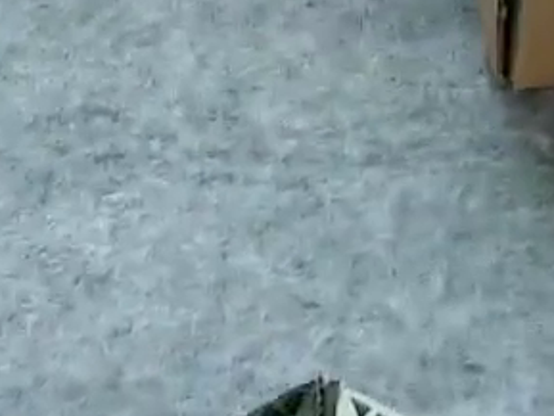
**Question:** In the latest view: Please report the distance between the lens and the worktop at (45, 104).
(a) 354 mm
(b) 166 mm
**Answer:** b

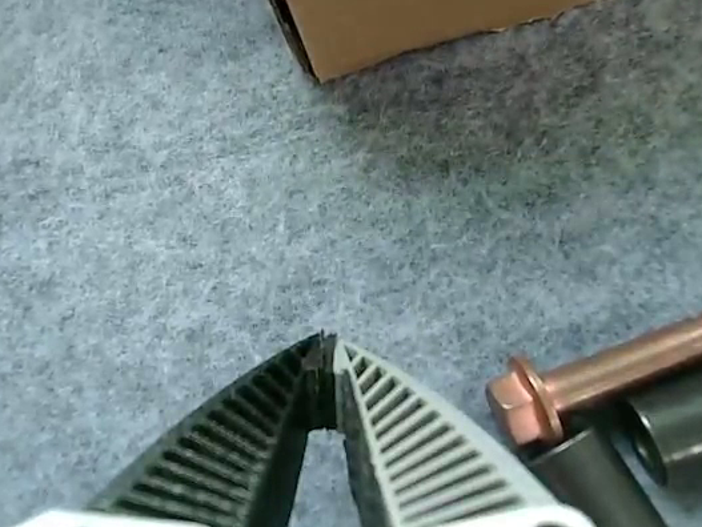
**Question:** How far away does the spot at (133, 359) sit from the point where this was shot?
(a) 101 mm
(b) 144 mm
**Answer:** b

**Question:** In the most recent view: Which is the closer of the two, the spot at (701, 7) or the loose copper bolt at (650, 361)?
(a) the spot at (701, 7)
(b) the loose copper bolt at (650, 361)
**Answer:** b

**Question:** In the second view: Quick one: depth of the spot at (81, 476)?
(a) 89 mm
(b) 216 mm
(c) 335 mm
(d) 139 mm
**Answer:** d

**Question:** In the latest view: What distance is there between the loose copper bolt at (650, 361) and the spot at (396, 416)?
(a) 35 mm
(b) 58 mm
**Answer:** b

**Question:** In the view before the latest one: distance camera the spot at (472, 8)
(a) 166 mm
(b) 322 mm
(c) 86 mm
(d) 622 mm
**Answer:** a

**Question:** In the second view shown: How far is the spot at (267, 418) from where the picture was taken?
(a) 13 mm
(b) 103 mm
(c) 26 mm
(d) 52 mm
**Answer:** b

